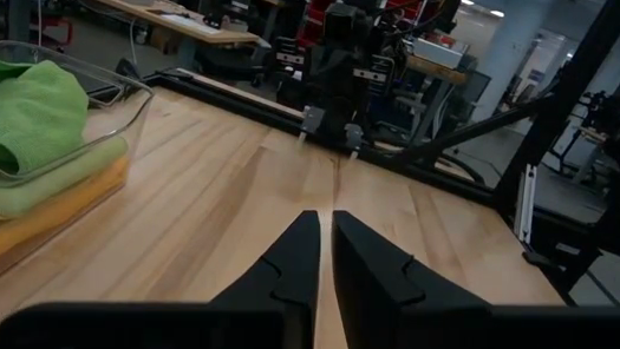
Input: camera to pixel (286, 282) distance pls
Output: 0.07 metres
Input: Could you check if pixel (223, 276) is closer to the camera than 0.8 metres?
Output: yes
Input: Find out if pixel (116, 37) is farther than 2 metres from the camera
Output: yes
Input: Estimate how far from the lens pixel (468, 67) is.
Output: 2.95 metres
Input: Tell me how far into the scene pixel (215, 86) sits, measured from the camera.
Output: 0.86 metres
